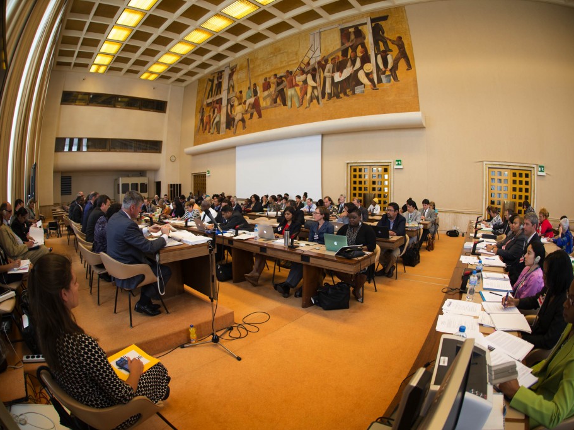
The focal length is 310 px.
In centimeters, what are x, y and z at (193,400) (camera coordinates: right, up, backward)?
(-79, -157, -268)

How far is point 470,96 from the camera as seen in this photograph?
10040 mm

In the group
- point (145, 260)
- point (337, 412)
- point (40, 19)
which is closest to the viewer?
point (337, 412)

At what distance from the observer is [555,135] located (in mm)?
9140

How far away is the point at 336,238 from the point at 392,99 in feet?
27.2

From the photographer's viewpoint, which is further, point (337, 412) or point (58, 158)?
point (58, 158)

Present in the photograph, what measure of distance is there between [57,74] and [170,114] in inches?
226

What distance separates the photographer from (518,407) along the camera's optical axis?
1474 mm

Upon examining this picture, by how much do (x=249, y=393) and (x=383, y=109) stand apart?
10.6 metres

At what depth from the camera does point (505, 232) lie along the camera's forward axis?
6962mm

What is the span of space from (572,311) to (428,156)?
10.2 metres

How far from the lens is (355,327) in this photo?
396cm

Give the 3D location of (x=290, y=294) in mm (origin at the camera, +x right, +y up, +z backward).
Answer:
(56, -1303, -5133)

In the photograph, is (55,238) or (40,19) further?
(55,238)

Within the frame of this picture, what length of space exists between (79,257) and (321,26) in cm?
1152

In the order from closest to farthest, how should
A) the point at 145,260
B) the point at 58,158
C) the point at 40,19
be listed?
the point at 145,260
the point at 40,19
the point at 58,158

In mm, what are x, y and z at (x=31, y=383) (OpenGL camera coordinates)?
(-2204, -1458, -2754)

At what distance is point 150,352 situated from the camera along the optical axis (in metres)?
3.32

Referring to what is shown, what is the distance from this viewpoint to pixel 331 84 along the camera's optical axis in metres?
12.2

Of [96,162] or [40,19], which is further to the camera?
[96,162]

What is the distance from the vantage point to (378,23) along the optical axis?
35.8 feet

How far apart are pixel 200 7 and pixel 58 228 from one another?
9542 millimetres

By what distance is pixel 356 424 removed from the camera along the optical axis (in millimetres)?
2363
